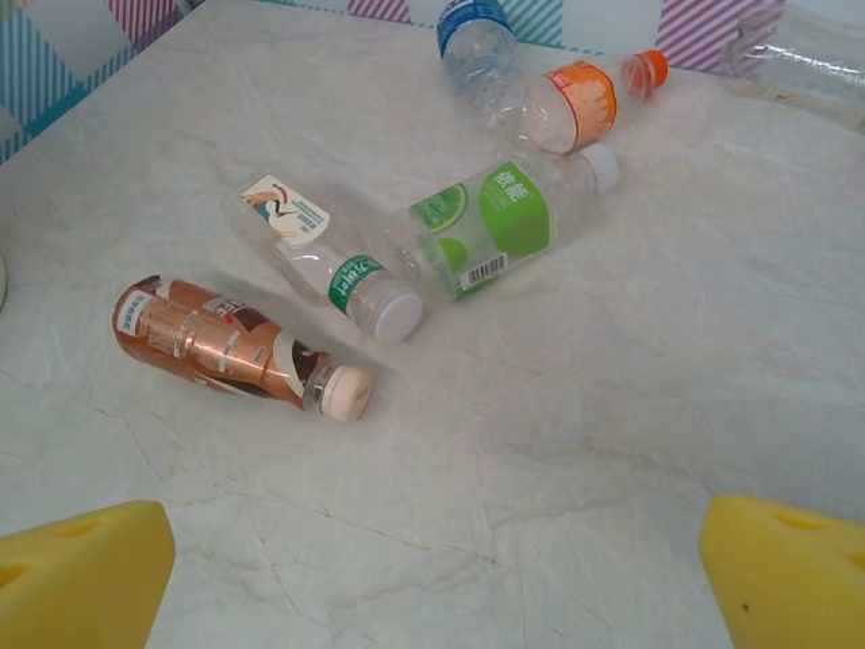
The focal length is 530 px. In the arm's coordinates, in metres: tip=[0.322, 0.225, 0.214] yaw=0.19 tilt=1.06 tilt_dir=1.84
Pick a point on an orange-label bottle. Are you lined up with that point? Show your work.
Orange-label bottle: pixel (581, 107)
Going straight down, the gripper lands at: (493, 625)
Gap right in the image: about 0.088 m
Gap up in the image: about 0.316 m
Image right, in the arm's axes = (cos(yaw), sin(yaw)) = (cos(0.19), sin(0.19)) = (0.982, 0.189)
Image up, in the arm's axes = (-sin(yaw), cos(yaw)) = (-0.189, 0.982)
Move = gap right * image right + gap up * image up = 0.088 * (0.982, 0.189) + 0.316 * (-0.189, 0.982) = (0.027, 0.327) m
New position = tip + move = (0.322, 0.225) + (0.027, 0.327) = (0.349, 0.552) m
Distance to move = sqrt(0.027^2 + 0.327^2) = 0.328 m
Lined up (within 0.02 m)? 0.328 >= 0.02, so no
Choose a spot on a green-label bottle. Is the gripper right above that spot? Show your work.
Green-label bottle: pixel (500, 225)
Going straight down, the gripper lands at: (493, 625)
Gap right in the image: about 0.022 m
Gap up in the image: about 0.210 m
Image right, in the arm's axes = (cos(yaw), sin(yaw)) = (cos(0.19), sin(0.19)) = (0.982, 0.189)
Image up, in the arm's axes = (-sin(yaw), cos(yaw)) = (-0.189, 0.982)
Move = gap right * image right + gap up * image up = 0.022 * (0.982, 0.189) + 0.210 * (-0.189, 0.982) = (-0.018, 0.210) m
New position = tip + move = (0.322, 0.225) + (-0.018, 0.210) = (0.304, 0.435) m
Distance to move = sqrt((-0.018)^2 + 0.210^2) = 0.211 m
Lined up (within 0.02 m)? 0.211 >= 0.02, so no
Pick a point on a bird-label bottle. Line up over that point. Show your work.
Bird-label bottle: pixel (318, 252)
Going straight down, the gripper lands at: (493, 625)
Gap right in the image: about -0.094 m
Gap up in the image: about 0.205 m
Image right, in the arm's axes = (cos(yaw), sin(yaw)) = (cos(0.19), sin(0.19)) = (0.982, 0.189)
Image up, in the arm's axes = (-sin(yaw), cos(yaw)) = (-0.189, 0.982)
Move = gap right * image right + gap up * image up = -0.094 * (0.982, 0.189) + 0.205 * (-0.189, 0.982) = (-0.131, 0.184) m
New position = tip + move = (0.322, 0.225) + (-0.131, 0.184) = (0.191, 0.409) m
Distance to move = sqrt((-0.131)^2 + 0.184^2) = 0.226 m
Lined up already (within 0.02 m)? 0.226 >= 0.02, so no
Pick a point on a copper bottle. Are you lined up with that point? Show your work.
Copper bottle: pixel (225, 345)
Going straight down, the gripper lands at: (493, 625)
Gap right in the image: about -0.146 m
Gap up in the image: about 0.143 m
Image right, in the arm's axes = (cos(yaw), sin(yaw)) = (cos(0.19), sin(0.19)) = (0.982, 0.189)
Image up, in the arm's axes = (-sin(yaw), cos(yaw)) = (-0.189, 0.982)
Move = gap right * image right + gap up * image up = -0.146 * (0.982, 0.189) + 0.143 * (-0.189, 0.982) = (-0.170, 0.113) m
New position = tip + move = (0.322, 0.225) + (-0.170, 0.113) = (0.152, 0.338) m
Distance to move = sqrt((-0.170)^2 + 0.113^2) = 0.204 m
Lined up (within 0.02 m)? 0.204 >= 0.02, so no
